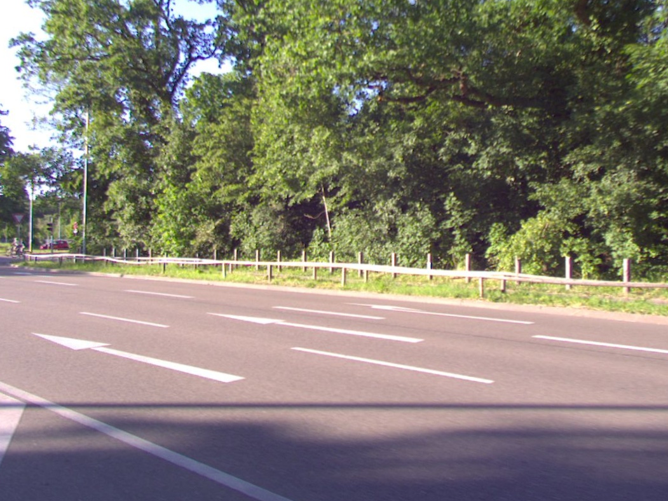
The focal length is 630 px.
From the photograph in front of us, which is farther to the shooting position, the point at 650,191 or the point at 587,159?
the point at 587,159

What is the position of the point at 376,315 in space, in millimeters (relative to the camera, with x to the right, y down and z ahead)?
(832, 1210, 12241)

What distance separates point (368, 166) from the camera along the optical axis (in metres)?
24.0

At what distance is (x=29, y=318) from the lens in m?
12.0

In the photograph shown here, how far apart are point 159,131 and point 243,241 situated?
1194 cm

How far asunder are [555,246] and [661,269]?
3.04 meters

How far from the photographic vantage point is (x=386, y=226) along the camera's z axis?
23254 mm

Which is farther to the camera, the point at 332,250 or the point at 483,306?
the point at 332,250

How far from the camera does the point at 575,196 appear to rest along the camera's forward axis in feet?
59.7

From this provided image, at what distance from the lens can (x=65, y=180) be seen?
42.6m

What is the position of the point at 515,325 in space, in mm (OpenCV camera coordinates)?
(3133, 1248, 10905)

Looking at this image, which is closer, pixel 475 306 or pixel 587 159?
pixel 475 306

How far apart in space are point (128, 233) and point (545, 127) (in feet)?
86.1

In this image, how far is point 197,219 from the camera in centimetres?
3497

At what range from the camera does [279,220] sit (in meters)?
29.4

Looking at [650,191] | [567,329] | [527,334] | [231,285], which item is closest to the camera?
[527,334]

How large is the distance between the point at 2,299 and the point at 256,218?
44.8 feet

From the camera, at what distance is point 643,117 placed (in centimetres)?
1643

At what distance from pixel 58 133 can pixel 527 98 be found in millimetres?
38124

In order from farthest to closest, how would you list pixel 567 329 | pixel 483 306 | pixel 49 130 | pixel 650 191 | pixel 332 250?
1. pixel 49 130
2. pixel 332 250
3. pixel 650 191
4. pixel 483 306
5. pixel 567 329

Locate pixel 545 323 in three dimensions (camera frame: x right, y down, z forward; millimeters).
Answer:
(3767, 1267, 11254)

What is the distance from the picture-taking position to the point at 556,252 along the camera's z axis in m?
19.2

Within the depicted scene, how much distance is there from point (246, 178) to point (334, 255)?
398 inches
